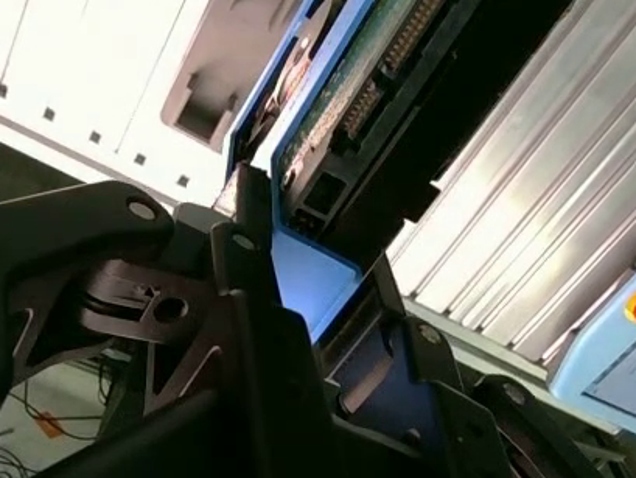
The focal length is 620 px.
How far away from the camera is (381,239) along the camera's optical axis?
0.14 m

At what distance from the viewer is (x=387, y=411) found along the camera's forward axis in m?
0.11

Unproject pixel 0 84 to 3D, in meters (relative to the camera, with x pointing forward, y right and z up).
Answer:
(0.468, -0.249, 0.121)

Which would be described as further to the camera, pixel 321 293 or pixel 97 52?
pixel 97 52

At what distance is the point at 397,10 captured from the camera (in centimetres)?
12.7

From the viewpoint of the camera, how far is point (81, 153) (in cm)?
49.7

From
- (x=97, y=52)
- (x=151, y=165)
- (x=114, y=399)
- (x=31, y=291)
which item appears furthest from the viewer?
(x=114, y=399)

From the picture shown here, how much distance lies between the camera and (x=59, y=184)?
4.287 ft

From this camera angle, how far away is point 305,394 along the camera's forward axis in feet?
0.27

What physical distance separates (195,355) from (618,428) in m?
0.69

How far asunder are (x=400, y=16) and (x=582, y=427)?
180.9 centimetres

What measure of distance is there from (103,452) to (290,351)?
0.03 m

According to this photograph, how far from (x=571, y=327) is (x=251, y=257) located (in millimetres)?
568

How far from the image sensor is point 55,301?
9.6 centimetres

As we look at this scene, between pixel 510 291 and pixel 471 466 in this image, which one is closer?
pixel 471 466

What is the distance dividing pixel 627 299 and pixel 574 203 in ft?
0.31

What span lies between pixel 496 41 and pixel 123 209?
75 millimetres

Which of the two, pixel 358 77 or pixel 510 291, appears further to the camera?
pixel 510 291

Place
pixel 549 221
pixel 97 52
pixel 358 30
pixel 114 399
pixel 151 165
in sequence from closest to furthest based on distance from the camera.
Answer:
1. pixel 358 30
2. pixel 97 52
3. pixel 151 165
4. pixel 549 221
5. pixel 114 399

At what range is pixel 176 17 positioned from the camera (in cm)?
45.6

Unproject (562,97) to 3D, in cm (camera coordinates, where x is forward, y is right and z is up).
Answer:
(50.4, 18.8, 10.9)

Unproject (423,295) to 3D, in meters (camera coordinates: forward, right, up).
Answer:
(0.584, 0.097, -0.053)

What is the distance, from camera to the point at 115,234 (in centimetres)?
9.7
